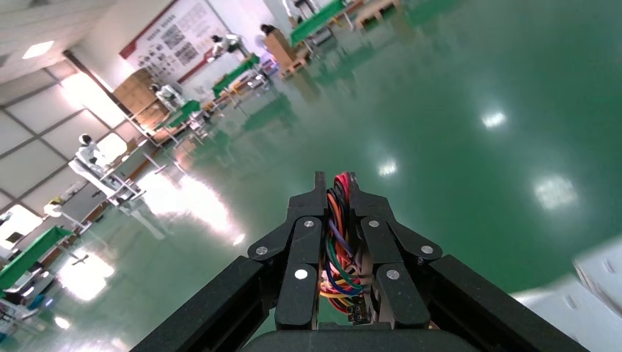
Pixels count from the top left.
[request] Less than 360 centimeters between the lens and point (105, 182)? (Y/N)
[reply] N.
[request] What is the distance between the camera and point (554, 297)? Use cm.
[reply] Seen from the camera, point (554, 297) lies at a depth of 24.2 centimeters.
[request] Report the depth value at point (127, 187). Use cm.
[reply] The camera is separated from point (127, 187) by 621.3 centimeters.
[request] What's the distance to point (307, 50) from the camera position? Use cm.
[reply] Relative to the camera, point (307, 50) sits at a depth of 632.3 centimeters.
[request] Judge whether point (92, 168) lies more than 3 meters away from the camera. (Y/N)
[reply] Y.
